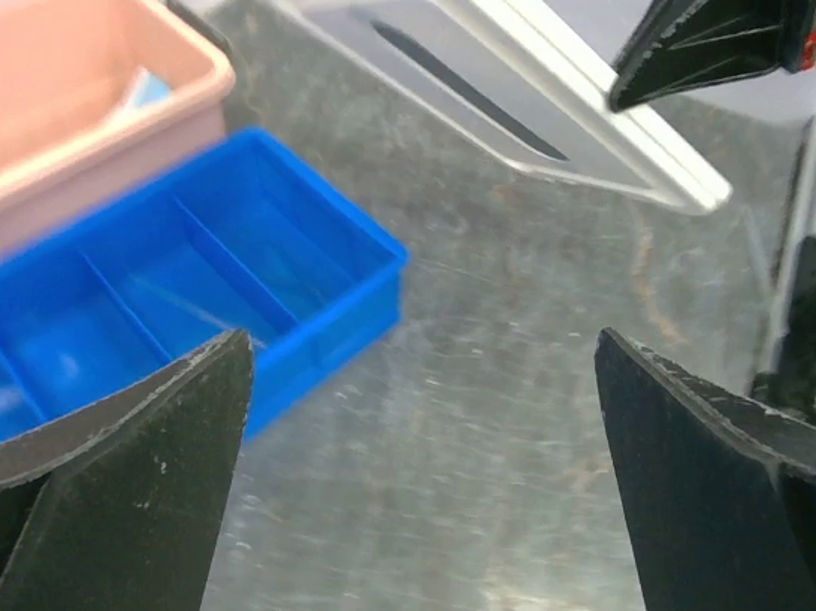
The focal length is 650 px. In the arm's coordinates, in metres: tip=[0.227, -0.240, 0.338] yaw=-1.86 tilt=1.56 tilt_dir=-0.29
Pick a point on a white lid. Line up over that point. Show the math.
White lid: pixel (490, 69)
Where the gripper would land: below the picture
Error right in the picture ≈ 0.035 m
Error up in the picture ≈ 0.201 m
Picture right, in the arm's axes = (cos(yaw), sin(yaw)) = (cos(-1.86), sin(-1.86)) = (-0.285, -0.958)
Picture up, in the arm's axes = (-sin(yaw), cos(yaw)) = (0.958, -0.285)
Move = error right × picture right + error up × picture up = 0.035 × (-0.285, -0.958) + 0.201 × (0.958, -0.285) = (0.183, -0.091) m
New position = tip + move = (0.227, -0.240) + (0.183, -0.091) = (0.410, -0.331) m
Distance to move = √(0.183² + (-0.091)²) = 0.204 m
Already lined up (within 0.02 m)? 0.204 ≥ 0.02, so no
